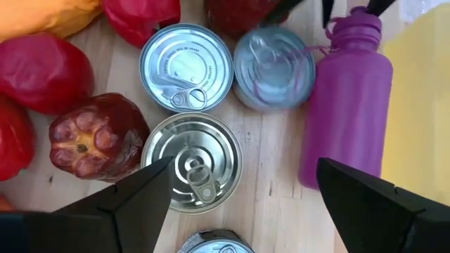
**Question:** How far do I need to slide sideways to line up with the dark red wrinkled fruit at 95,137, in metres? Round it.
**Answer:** 0.09m to the left, roughly.

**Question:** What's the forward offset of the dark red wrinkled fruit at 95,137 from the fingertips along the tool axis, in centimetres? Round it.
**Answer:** 4cm or so.

